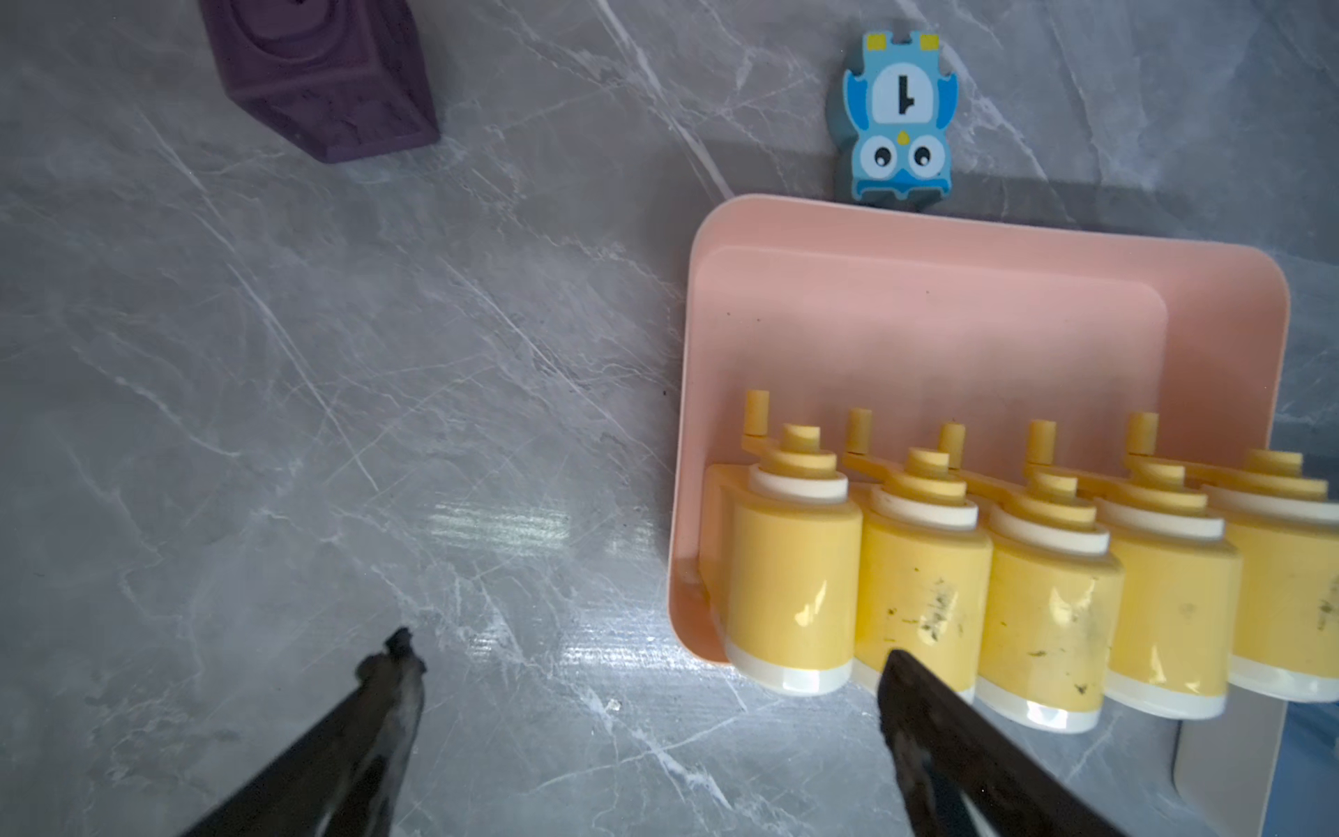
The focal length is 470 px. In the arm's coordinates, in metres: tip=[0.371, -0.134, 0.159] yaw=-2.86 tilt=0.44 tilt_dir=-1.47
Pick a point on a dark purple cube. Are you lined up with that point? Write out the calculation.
Dark purple cube: at (323, 71)
Going straight down, the gripper lands at: (632, 506)
Offset right in the picture ~ -0.111 m
Offset up in the picture ~ 0.161 m
Picture right, in the arm's axes = (cos(yaw), sin(yaw)) = (cos(-2.86), sin(-2.86)) = (-0.961, -0.278)
Picture up, in the arm's axes = (-sin(yaw), cos(yaw)) = (0.278, -0.961)
Move = offset right * picture right + offset up * picture up = -0.111 * (-0.961, -0.278) + 0.161 * (0.278, -0.961) = (0.151, -0.124) m
New position = tip + move = (0.371, -0.134) + (0.151, -0.124) = (0.522, -0.258) m
Length of the move = sqrt(0.151**2 + (-0.124)**2) = 0.195 m
Lined up (within 0.02 m)? 0.195 >= 0.02, so no
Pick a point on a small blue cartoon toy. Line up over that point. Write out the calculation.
Small blue cartoon toy: at (890, 100)
Going straight down, the gripper lands at: (632, 506)
Offset right in the picture ~ 0.117 m
Offset up in the picture ~ 0.177 m
Picture right, in the arm's axes = (cos(yaw), sin(yaw)) = (cos(-2.86), sin(-2.86)) = (-0.961, -0.278)
Picture up, in the arm's axes = (-sin(yaw), cos(yaw)) = (0.278, -0.961)
Move = offset right * picture right + offset up * picture up = 0.117 * (-0.961, -0.278) + 0.177 * (0.278, -0.961) = (-0.063, -0.203) m
New position = tip + move = (0.371, -0.134) + (-0.063, -0.203) = (0.308, -0.337) m
Length of the move = sqrt((-0.063)**2 + (-0.203)**2) = 0.213 m
Lined up before moving (within 0.02 m)? 0.213 >= 0.02, so no
